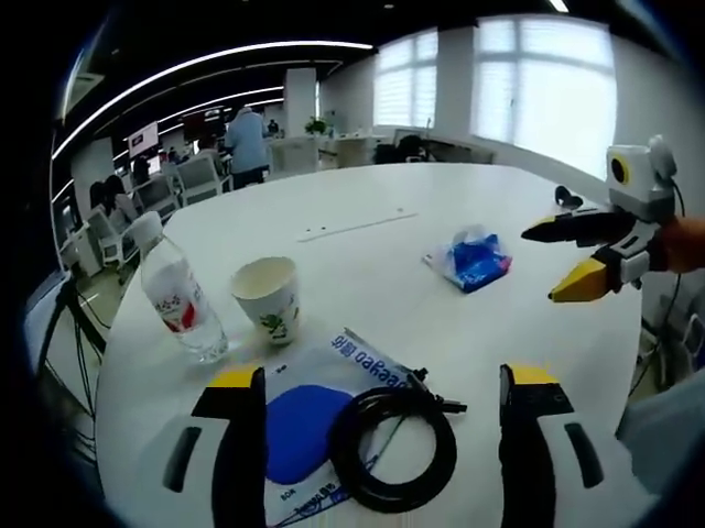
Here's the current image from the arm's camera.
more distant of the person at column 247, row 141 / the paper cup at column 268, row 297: the person
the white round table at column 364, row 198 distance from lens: 633 mm
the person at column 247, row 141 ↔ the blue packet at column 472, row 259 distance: 2511 mm
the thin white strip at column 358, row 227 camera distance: 486 mm
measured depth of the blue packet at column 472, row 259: 357 mm
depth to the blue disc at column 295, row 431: 156 mm
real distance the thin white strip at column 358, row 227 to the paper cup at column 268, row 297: 319 mm
